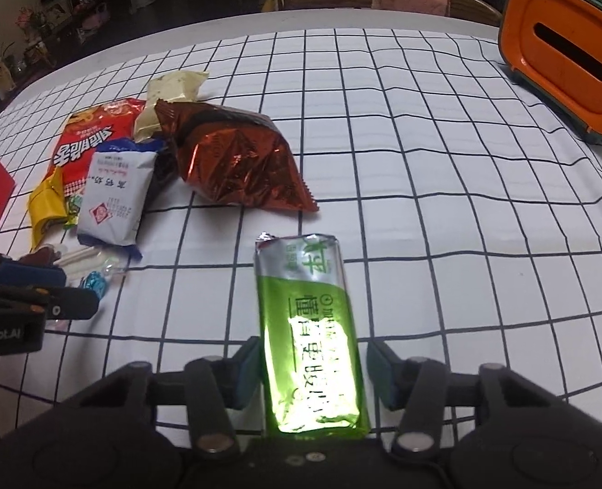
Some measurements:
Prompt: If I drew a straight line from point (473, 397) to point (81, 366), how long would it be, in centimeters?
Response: 20.9 centimeters

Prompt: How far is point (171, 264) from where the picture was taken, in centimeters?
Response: 20.6 centimeters

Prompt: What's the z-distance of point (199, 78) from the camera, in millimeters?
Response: 286 millimeters

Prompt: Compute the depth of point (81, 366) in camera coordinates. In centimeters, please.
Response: 17.0 centimeters

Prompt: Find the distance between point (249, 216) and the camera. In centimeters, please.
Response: 22.2 centimeters

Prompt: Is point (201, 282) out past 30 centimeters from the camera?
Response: no

